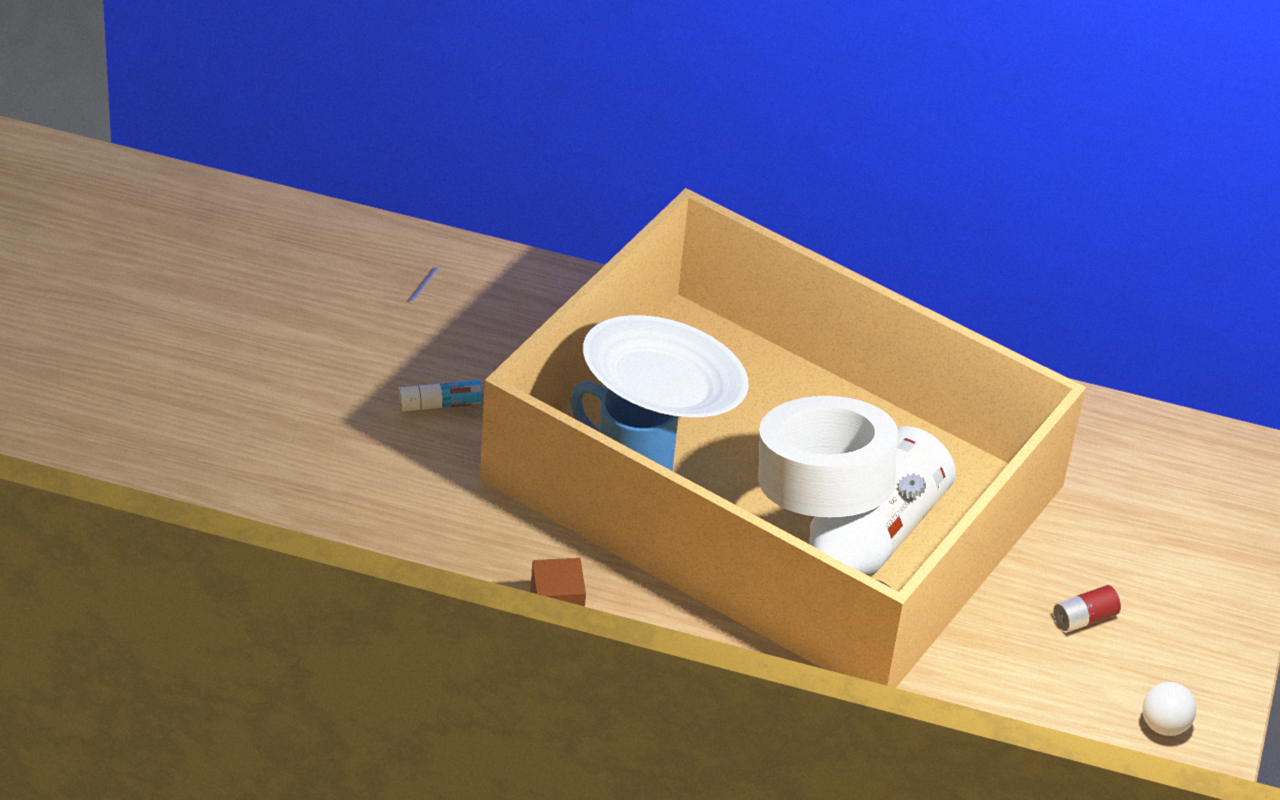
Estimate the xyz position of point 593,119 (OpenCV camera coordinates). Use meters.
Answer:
(-0.047, -0.282, 3.362)

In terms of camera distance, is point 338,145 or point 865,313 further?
point 338,145

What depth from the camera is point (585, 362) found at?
113.57 inches

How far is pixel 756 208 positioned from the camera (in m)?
3.383

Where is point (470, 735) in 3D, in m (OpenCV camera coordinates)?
(-0.111, 0.219, 2.188)

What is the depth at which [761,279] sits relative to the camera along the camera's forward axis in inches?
115.07

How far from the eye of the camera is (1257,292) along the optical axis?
3.276 meters

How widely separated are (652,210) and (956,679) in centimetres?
86.6

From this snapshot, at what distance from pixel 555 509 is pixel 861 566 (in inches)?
10.29

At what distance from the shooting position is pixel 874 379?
2914mm

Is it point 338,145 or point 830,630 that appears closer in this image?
point 830,630

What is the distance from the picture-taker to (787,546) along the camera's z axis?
8.661ft

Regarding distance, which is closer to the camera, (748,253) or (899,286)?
(748,253)

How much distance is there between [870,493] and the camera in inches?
106.40

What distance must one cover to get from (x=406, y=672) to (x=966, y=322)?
4.468ft

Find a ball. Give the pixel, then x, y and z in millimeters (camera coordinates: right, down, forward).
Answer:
[1169,708], at (420, 245, 2651)

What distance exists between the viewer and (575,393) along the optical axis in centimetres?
282.0

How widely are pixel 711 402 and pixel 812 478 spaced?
0.437 ft
